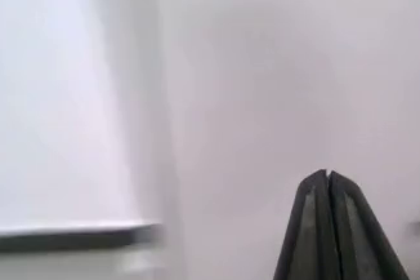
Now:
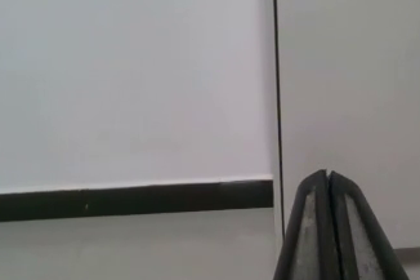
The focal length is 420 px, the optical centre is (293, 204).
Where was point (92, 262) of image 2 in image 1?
out of view
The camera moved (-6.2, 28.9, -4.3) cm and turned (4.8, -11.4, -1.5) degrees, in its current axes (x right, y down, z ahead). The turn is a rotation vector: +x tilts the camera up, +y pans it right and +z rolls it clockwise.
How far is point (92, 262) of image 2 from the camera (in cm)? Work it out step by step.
In image 1: out of view, so can't triangulate
Depth: about 68.9 cm
